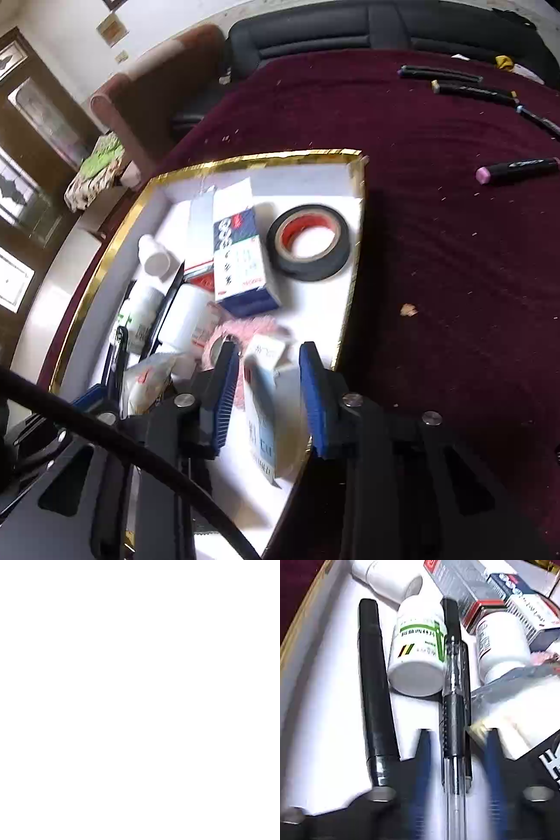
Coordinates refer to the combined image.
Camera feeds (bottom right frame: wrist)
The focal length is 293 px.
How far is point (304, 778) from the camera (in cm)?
10.9
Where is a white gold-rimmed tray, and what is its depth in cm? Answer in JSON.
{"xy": [302, 610], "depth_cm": 11.7}
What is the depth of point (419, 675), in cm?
15.0
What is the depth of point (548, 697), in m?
0.129
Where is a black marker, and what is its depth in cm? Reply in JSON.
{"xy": [376, 686], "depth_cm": 14.2}
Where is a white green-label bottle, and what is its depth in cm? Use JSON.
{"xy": [419, 648], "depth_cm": 14.9}
